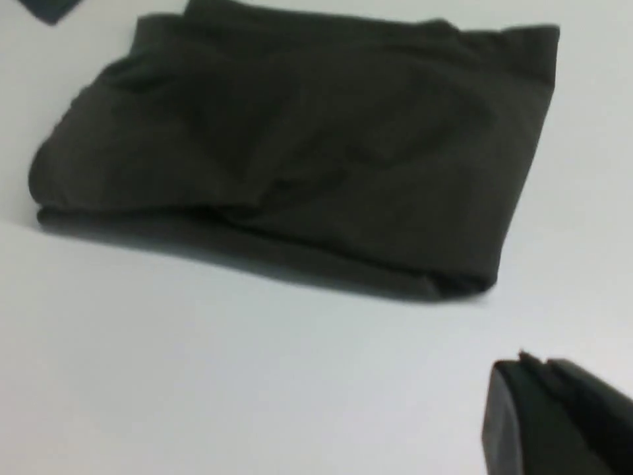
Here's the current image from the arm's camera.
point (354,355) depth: 0.370 metres
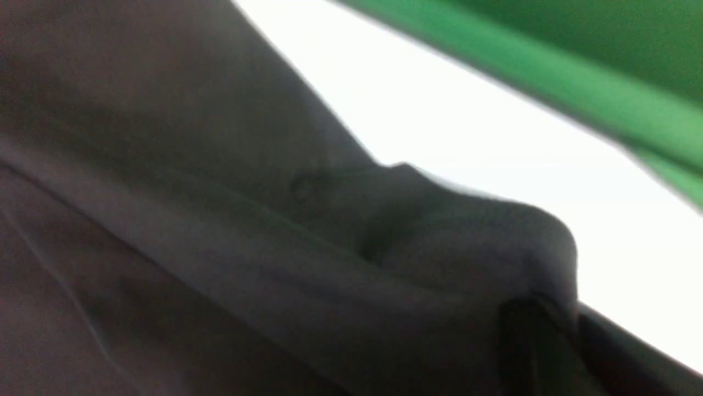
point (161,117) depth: 0.172 metres
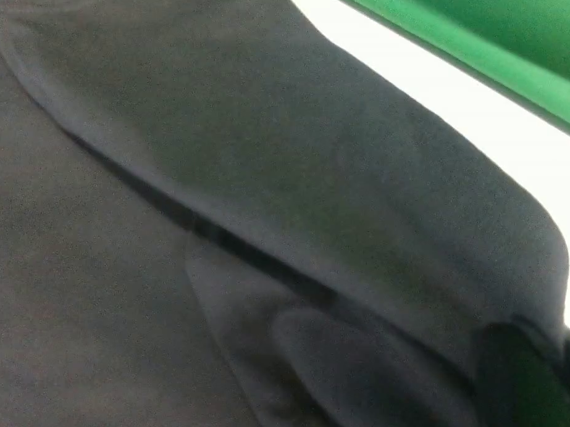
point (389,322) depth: 0.181 metres
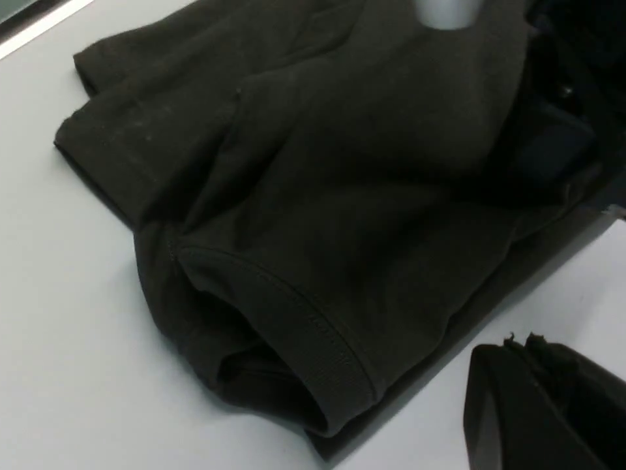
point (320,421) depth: 0.269 metres
